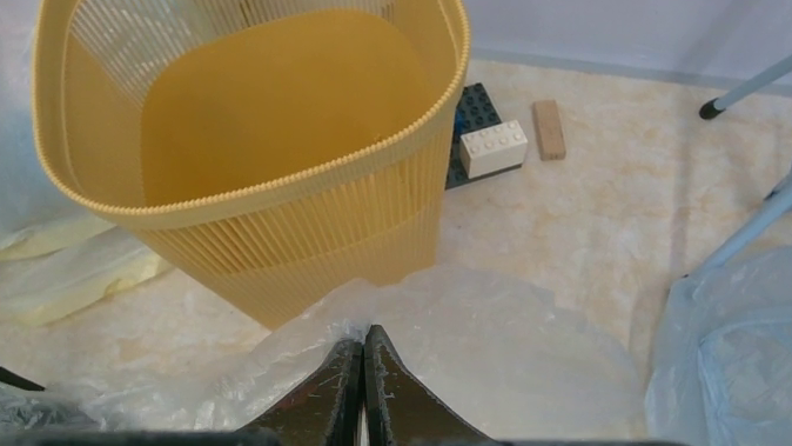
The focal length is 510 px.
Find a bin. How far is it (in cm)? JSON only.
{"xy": [243, 98], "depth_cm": 48.1}
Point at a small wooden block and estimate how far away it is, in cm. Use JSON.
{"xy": [544, 107], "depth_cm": 59.6}
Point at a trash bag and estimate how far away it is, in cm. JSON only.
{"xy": [759, 392], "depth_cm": 38.7}
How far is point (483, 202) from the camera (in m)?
0.566
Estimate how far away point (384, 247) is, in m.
0.363
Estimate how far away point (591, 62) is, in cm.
63.3
